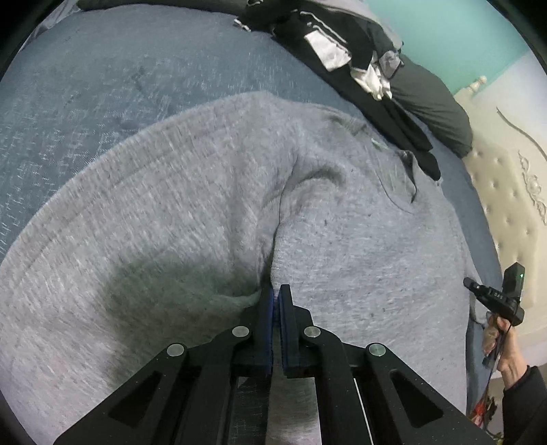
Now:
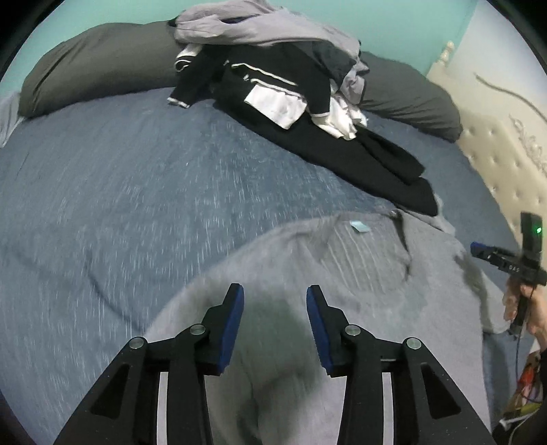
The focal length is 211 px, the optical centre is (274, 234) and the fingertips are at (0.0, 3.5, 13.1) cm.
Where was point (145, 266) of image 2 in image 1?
[198, 87]
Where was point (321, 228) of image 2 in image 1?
[353, 122]
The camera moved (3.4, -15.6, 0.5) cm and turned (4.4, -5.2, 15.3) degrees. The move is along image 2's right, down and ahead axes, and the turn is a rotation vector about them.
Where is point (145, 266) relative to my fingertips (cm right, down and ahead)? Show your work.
Same point in image 1: (198, 87)
Lens distortion: too large to triangulate
Depth ≈ 19.3 cm
Right of the camera ≈ -13.7 cm
Down from the camera ≈ 3.4 cm
From the fingertips = (right, down, depth) − fingertips = (-13.7, 3.4, 19.3) − (0.0, 3.5, 13.1) = (-13.7, -0.1, 6.2) cm
If I closed now, would that point be between the fingertips? no
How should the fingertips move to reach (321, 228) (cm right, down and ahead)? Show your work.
Same point in image 1: (353, 122)
Lens distortion: too large to triangulate
Depth ≈ 25.5 cm
Right of the camera ≈ 5.9 cm
Down from the camera ≈ -0.8 cm
From the fingertips = (right, down, depth) − fingertips = (5.9, -0.8, 25.5) − (0.0, 3.5, 13.1) = (5.9, -4.3, 12.4) cm
If I closed now, would that point be between the fingertips? no
